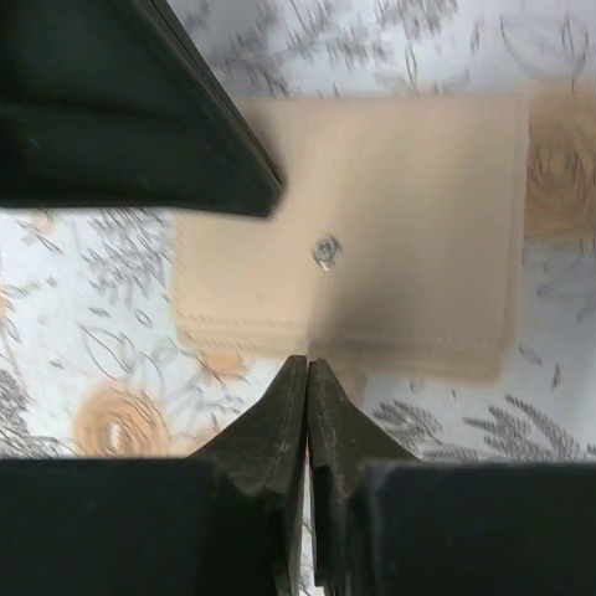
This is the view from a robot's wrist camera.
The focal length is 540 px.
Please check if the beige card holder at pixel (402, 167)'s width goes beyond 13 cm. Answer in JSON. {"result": false}
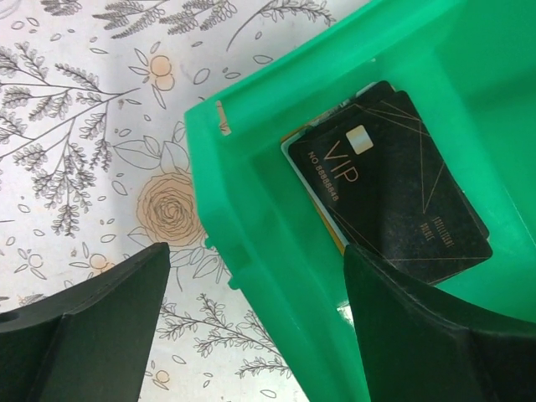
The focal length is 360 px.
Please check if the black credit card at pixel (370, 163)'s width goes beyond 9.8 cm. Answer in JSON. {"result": false}
